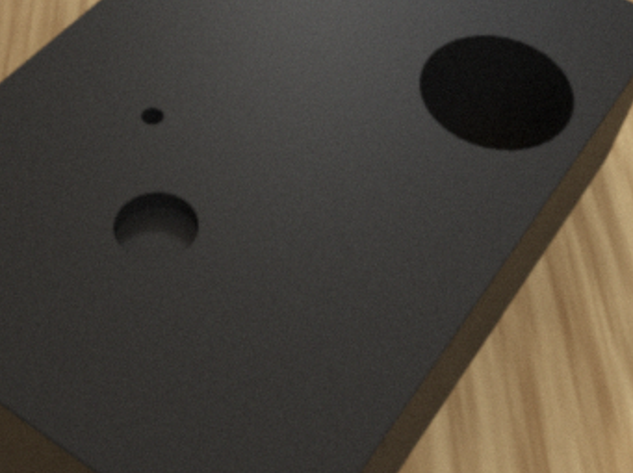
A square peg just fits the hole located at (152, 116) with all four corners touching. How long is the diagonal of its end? 6 mm
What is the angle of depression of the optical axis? 55 deg
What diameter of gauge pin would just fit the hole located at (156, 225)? 21 mm
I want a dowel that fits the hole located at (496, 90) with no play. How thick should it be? 44 mm
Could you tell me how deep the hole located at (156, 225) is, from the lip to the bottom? 6 mm
